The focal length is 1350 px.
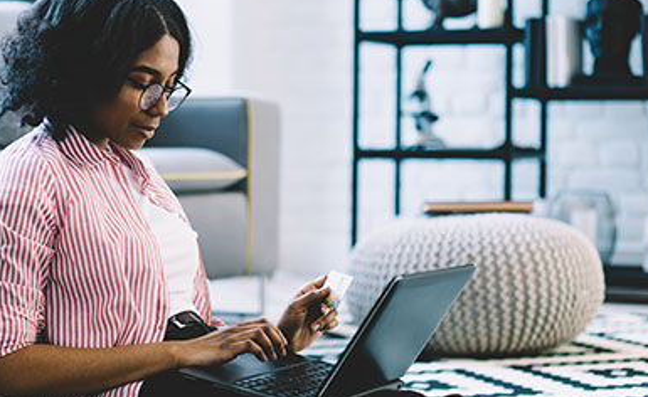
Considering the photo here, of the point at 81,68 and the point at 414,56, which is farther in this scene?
the point at 414,56

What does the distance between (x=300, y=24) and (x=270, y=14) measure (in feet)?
0.39

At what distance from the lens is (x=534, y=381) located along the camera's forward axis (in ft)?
8.76

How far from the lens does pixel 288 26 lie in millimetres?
4936

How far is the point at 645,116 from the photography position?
448 centimetres

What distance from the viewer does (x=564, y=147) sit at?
457cm

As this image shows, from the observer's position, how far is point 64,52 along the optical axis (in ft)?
5.70

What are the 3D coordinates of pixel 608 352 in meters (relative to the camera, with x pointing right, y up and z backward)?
(0.64, -0.35, -3.07)

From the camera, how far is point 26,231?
1.68 m

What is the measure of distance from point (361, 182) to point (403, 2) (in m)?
0.66

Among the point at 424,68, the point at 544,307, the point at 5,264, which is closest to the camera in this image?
the point at 5,264

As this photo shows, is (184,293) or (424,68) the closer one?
(184,293)

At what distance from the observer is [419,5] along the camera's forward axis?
481 cm

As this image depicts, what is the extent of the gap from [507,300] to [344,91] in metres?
2.14

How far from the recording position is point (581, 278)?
2.93 m

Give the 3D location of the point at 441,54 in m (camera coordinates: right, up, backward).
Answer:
(0.41, 0.50, -4.74)

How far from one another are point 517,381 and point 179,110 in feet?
4.14

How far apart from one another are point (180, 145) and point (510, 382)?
1248mm

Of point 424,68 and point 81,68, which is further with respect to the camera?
point 424,68

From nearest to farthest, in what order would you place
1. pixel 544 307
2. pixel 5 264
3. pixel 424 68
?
pixel 5 264, pixel 544 307, pixel 424 68

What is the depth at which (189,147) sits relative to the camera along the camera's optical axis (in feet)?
11.5

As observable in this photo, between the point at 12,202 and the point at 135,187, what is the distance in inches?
9.2

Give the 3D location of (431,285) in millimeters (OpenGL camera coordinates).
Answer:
(138, -111, -1732)
